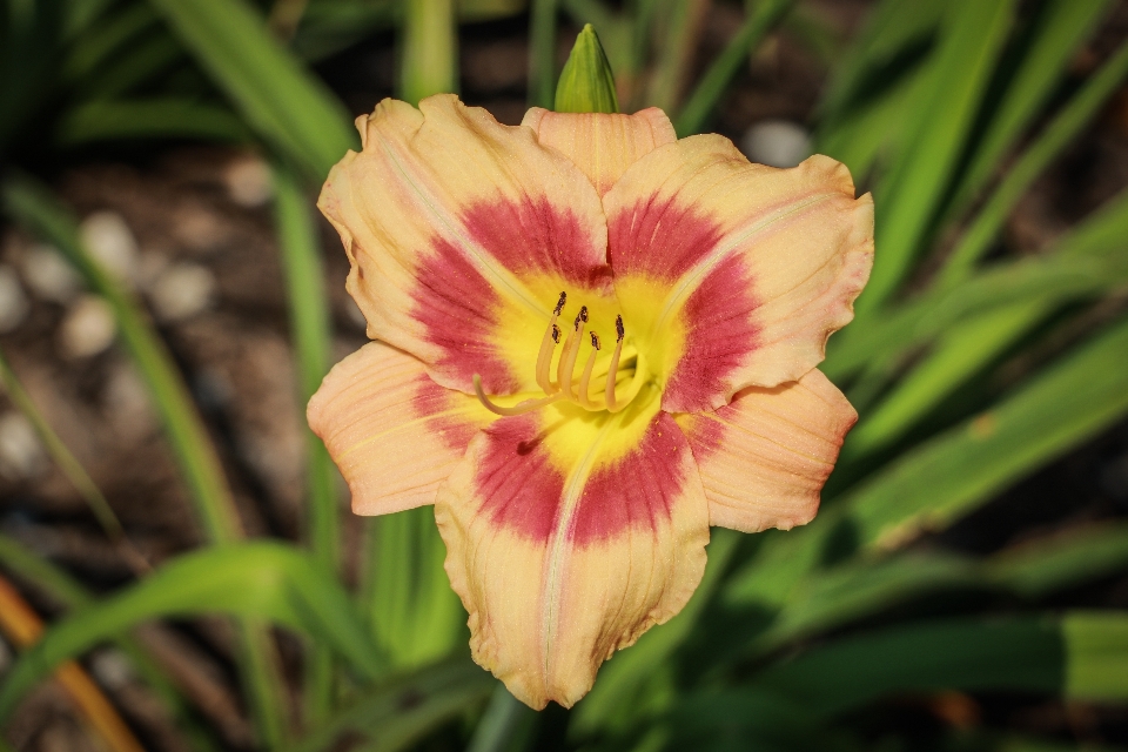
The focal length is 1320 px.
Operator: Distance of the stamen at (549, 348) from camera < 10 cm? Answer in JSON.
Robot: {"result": false}
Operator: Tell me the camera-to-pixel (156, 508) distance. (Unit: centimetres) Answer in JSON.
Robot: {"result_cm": 50.3}
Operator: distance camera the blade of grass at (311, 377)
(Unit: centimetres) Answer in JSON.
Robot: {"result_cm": 39.9}
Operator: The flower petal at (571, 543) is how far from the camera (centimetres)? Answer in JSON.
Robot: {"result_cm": 25.2}
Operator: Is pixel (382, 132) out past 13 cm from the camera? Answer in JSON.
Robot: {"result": true}
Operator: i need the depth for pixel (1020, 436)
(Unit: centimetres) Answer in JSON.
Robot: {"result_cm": 36.8}
